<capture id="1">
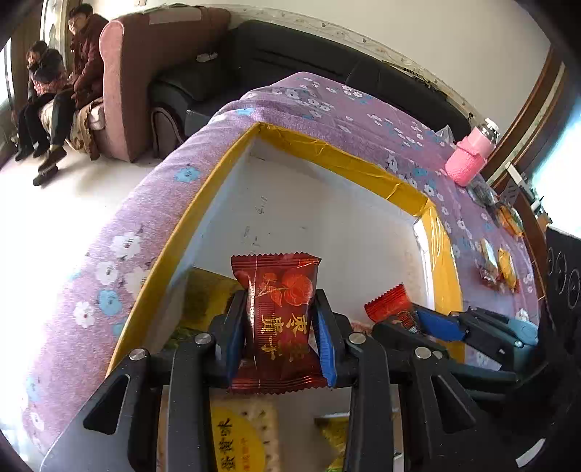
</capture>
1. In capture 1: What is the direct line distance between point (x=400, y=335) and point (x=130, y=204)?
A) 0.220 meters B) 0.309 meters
A
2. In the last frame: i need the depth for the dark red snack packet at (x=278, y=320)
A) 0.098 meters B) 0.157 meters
A
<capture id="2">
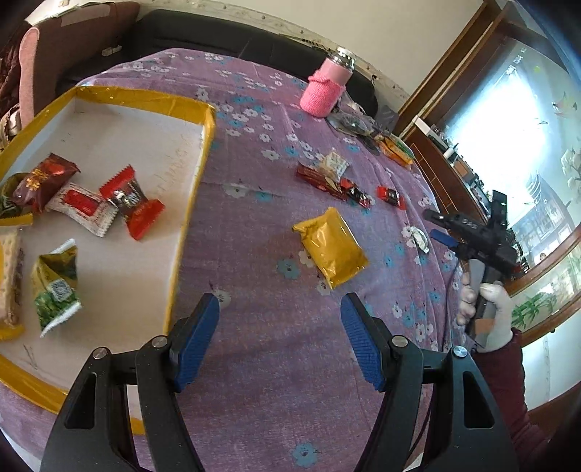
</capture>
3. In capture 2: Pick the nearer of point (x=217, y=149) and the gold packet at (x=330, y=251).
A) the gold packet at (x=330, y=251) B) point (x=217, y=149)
A
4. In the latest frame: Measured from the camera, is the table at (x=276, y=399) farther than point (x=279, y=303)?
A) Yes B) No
B
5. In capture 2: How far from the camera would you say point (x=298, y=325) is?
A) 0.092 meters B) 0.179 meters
B
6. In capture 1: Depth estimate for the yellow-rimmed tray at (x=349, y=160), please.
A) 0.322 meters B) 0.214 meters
B
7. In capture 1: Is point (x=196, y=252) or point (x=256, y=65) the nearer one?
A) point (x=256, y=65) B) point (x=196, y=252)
B
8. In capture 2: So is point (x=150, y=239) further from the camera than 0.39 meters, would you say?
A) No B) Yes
A
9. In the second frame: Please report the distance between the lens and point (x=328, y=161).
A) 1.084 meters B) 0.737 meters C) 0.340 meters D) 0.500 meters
C
